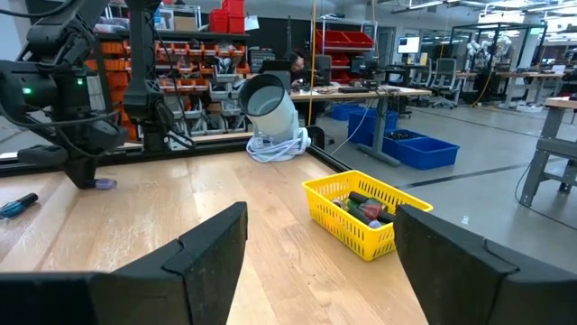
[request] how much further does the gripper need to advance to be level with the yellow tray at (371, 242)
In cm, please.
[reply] Approximately 19.3 cm.
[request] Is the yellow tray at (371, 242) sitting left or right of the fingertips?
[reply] Right.
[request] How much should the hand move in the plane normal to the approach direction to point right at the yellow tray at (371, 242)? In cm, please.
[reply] 8.5 cm right, 15.1 cm down.
